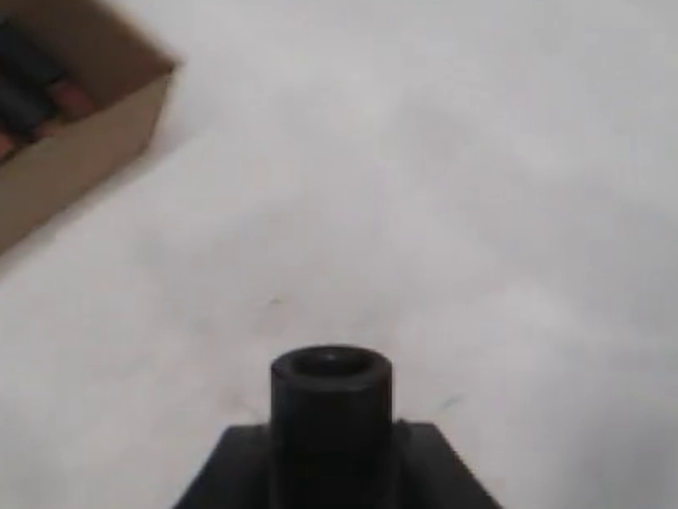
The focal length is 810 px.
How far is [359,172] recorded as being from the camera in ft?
1.483

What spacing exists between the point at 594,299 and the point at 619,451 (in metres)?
0.097

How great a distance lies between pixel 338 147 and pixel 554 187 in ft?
0.491

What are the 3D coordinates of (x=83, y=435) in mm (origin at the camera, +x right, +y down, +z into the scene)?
(-92, 66, 294)

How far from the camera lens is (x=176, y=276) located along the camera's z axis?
1.168ft

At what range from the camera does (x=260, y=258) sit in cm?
38.3

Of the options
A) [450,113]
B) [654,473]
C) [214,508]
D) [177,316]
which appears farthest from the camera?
[450,113]

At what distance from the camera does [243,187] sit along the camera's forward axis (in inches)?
16.09

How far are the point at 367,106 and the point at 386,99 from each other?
18mm

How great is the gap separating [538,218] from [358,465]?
40.8cm

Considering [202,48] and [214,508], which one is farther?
[202,48]

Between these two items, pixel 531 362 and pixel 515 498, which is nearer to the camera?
pixel 515 498

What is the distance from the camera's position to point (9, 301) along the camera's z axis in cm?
31.6

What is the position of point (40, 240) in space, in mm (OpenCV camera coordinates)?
(-125, -6, 340)

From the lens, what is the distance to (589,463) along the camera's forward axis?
15.13 inches

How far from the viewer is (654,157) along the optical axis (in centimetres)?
59.0

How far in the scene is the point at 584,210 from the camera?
0.513 m

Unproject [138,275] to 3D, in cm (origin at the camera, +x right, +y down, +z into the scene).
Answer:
(-8.6, 0.9, 34.9)

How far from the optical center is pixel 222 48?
472mm

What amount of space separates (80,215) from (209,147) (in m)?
0.085

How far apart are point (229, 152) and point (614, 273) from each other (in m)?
0.237

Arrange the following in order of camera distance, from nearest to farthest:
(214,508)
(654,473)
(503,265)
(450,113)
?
(214,508), (654,473), (503,265), (450,113)

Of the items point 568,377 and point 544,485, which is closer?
point 544,485
